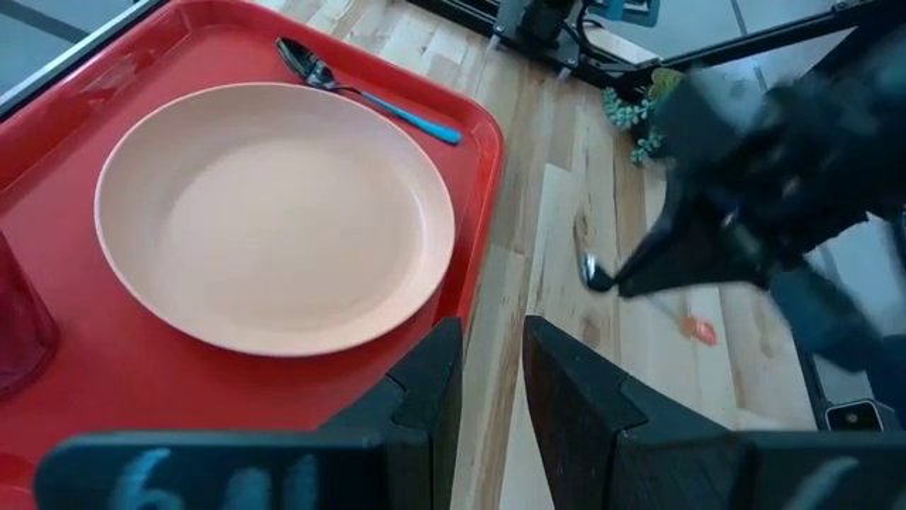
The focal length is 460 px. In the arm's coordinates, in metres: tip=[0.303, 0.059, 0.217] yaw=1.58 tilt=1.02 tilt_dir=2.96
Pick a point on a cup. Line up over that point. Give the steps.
Cup: at (30, 335)
Spot straight below the gripper: (364, 498)
Error right in the image ~ -0.191 m
Error up in the image ~ 0.060 m
Image right, in the arm's axes = (cos(yaw), sin(yaw)) = (cos(1.58), sin(1.58)) = (-0.009, 1.000)
Image up, in the arm's axes = (-sin(yaw), cos(yaw)) = (-1.000, -0.009)
Move = error right * image right + error up * image up = -0.191 * (-0.009, 1.000) + 0.060 * (-1.000, -0.009) = (-0.058, -0.192) m
New position = tip + move = (0.303, 0.059) + (-0.058, -0.192) = (0.245, -0.133) m
Length of the move = sqrt((-0.058)**2 + (-0.192)**2) = 0.201 m
Lined up already (within 0.02 m)? 0.201 >= 0.02, so no
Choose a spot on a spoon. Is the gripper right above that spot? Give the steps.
Spoon: at (300, 58)
Spot straight below the gripper: (364, 498)
Error right in the image ~ -0.116 m
Error up in the image ~ 0.381 m
Image right, in the arm's axes = (cos(yaw), sin(yaw)) = (cos(1.58), sin(1.58)) = (-0.009, 1.000)
Image up, in the arm's axes = (-sin(yaw), cos(yaw)) = (-1.000, -0.009)
Move = error right * image right + error up * image up = -0.116 * (-0.009, 1.000) + 0.381 * (-1.000, -0.009) = (-0.380, -0.119) m
New position = tip + move = (0.303, 0.059) + (-0.380, -0.119) = (-0.077, -0.060) m
Length of the move = sqrt((-0.380)**2 + (-0.119)**2) = 0.398 m
Lined up (within 0.02 m)? 0.398 >= 0.02, so no
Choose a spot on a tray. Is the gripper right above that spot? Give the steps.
Tray: at (133, 377)
Spot straight below the gripper: (364, 498)
Error right in the image ~ -0.151 m
Error up in the image ~ 0.057 m
Image right, in the arm's axes = (cos(yaw), sin(yaw)) = (cos(1.58), sin(1.58)) = (-0.009, 1.000)
Image up, in the arm's axes = (-sin(yaw), cos(yaw)) = (-1.000, -0.009)
Move = error right * image right + error up * image up = -0.151 * (-0.009, 1.000) + 0.057 * (-1.000, -0.009) = (-0.056, -0.152) m
New position = tip + move = (0.303, 0.059) + (-0.056, -0.152) = (0.247, -0.093) m
Length of the move = sqrt((-0.056)**2 + (-0.152)**2) = 0.162 m
Lined up (within 0.02 m)? 0.162 >= 0.02, so no
